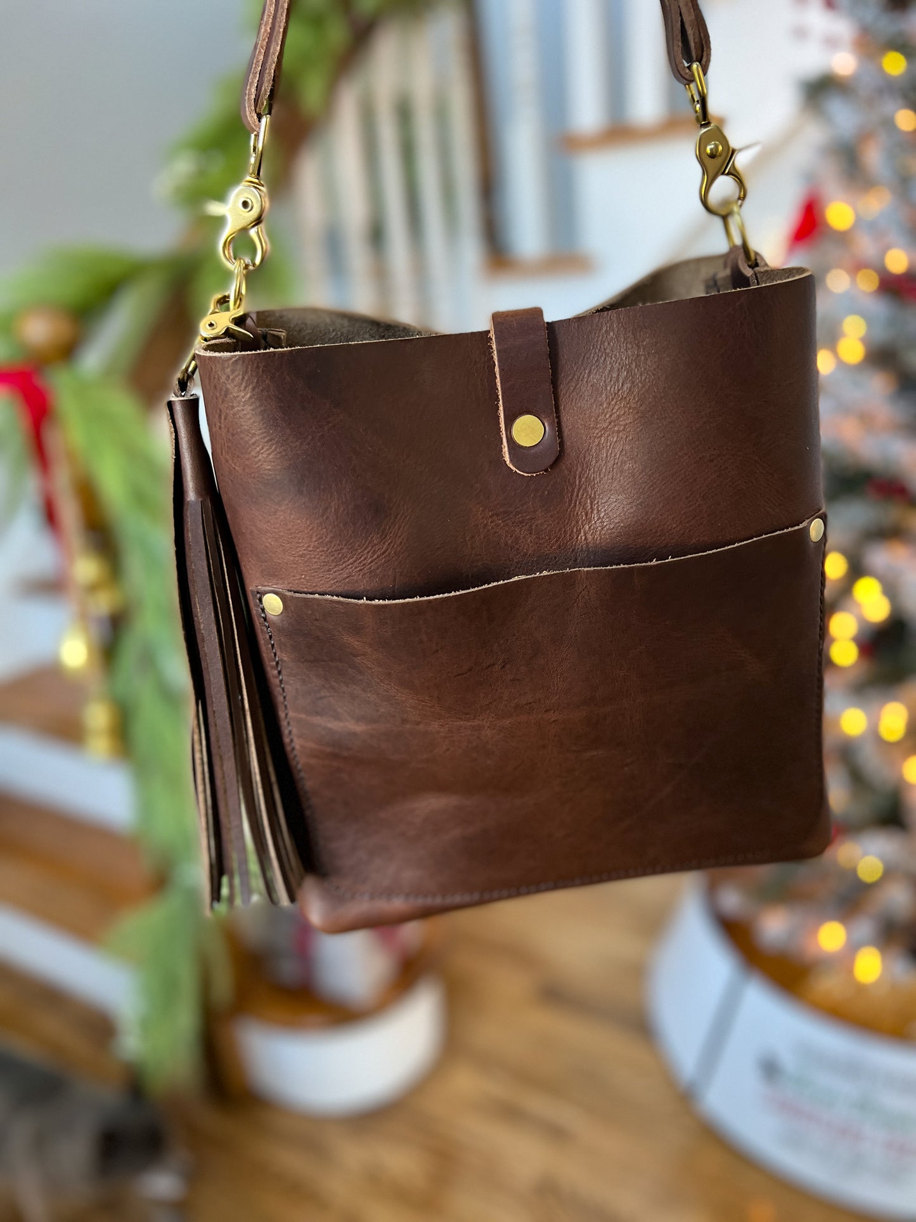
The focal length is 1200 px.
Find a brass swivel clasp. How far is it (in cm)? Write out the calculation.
Pixel: (717, 167)
Edge pixels: (693, 64), (751, 264)
Span in the image = √((751 − 693)² + (264 − 64)²) = 208 px
Real span ≈ 8.2 cm
Depth = focal length × real span ÷ span in the image = 1200 × 8.2 ÷ 208 = 47.3 cm
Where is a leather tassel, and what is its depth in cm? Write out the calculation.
Pixel: (227, 688)
Edge pixels: (183, 399), (271, 901)
Span in the image = √((271 − 183)² + (901 − 399)²) = 510 px
Real span ≈ 21.9 cm
Depth = focal length × real span ÷ span in the image = 1200 × 21.9 ÷ 510 = 51.5 cm
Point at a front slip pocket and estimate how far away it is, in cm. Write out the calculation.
Pixel: (556, 725)
Edge pixels: (292, 759), (819, 690)
Span in the image = √((819 − 292)² + (759 − 690)²) = 531 px
Real span ≈ 22.7 cm
Depth = focal length × real span ÷ span in the image = 1200 × 22.7 ÷ 531 = 51.3 cm
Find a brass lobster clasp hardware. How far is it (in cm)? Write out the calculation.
Pixel: (718, 169)
Edge pixels: (709, 123), (727, 215)
Span in the image = √((727 − 709)² + (215 − 123)²) = 94 px
Real span ≈ 3.7 cm
Depth = focal length × real span ÷ span in the image = 1200 × 3.7 ÷ 94 = 47.2 cm
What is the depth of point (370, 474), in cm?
46.7
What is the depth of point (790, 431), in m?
0.482
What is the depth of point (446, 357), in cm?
45.8
